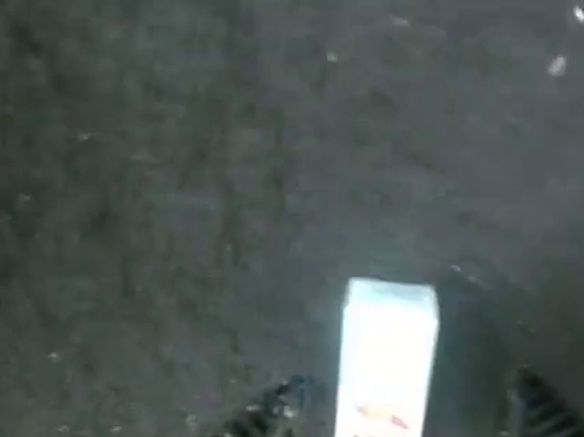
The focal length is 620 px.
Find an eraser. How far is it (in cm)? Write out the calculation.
Pixel: (383, 426)
Edges: (336, 421), (421, 430)
Apparent size = sqrt((421 - 336)**2 + (430 - 421)**2) = 85 px
True size ~ 1.7 cm
Distance = focal length * true size / apparent size = 620 * 1.7 / 85 = 12.4 cm
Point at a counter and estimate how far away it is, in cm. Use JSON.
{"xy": [101, 158], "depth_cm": 11.2}
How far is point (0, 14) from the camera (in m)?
0.103
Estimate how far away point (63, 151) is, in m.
0.112
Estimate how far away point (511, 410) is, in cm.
11.6
